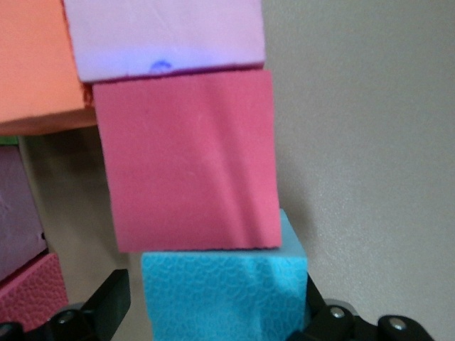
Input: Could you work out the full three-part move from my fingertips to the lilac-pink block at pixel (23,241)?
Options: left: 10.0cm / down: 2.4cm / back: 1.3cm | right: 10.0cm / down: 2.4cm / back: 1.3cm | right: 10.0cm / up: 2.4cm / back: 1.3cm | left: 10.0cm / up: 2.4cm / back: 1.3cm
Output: left: 10.0cm / up: 2.4cm / back: 1.3cm
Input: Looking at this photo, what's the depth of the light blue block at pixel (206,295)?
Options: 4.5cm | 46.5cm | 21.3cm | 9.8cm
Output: 9.8cm
